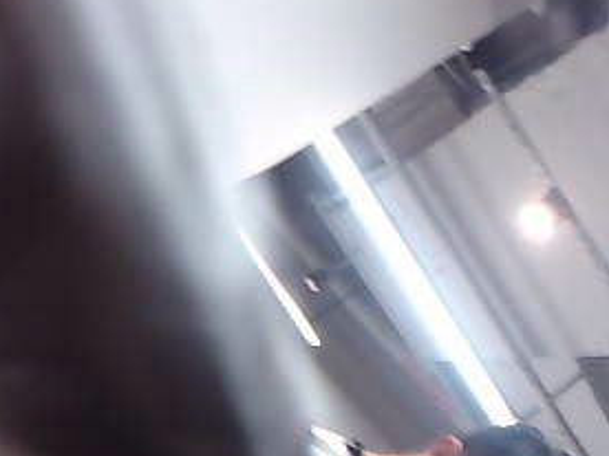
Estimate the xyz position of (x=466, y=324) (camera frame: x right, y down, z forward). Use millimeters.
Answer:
(695, 417, 4254)

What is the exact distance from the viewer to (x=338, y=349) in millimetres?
5923

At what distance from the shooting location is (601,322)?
3.566 m

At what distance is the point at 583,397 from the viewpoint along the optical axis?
14.377ft

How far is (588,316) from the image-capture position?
362.3 cm

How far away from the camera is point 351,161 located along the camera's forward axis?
13.789 ft

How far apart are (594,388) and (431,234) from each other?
106.7 cm

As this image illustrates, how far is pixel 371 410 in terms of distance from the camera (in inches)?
225.64

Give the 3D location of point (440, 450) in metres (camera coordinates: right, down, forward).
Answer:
(0.186, 0.307, 1.359)

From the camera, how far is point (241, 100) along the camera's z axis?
2.256m

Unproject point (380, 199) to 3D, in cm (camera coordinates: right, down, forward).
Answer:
(32.0, -12.1, 422.0)

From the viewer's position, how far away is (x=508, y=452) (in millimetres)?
1303

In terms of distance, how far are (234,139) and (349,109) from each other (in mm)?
312

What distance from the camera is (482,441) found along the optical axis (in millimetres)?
1333
